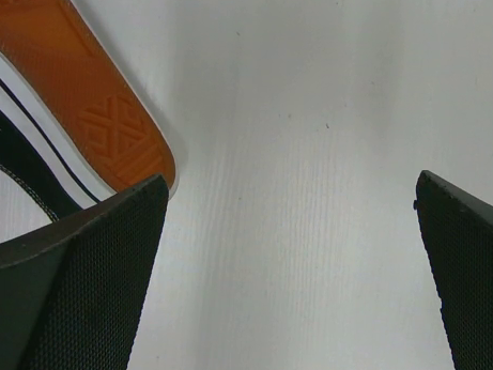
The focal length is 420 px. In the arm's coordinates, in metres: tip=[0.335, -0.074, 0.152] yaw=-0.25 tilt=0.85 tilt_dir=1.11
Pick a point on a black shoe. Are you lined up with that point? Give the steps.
Black shoe: pixel (9, 138)
Where the gripper would land if lowered vertically: (242, 146)
Error right in the image ≈ -0.126 m
Error up in the image ≈ 0.011 m
Image right, in the arm's axes = (cos(yaw), sin(yaw)) = (cos(-0.25), sin(-0.25)) = (0.969, -0.247)
Image up, in the arm's axes = (-sin(yaw), cos(yaw)) = (0.247, 0.969)
Move = error right · image right + error up · image up = -0.126 · (0.969, -0.247) + 0.011 · (0.247, 0.969) = (-0.119, 0.042) m
Goal = tip + move = (0.335, -0.074) + (-0.119, 0.042) = (0.216, -0.032) m
Length of the move = √((-0.119)² + 0.042²) = 0.126 m
Lined up (within 0.02 m)? 0.126 ≥ 0.02, so no
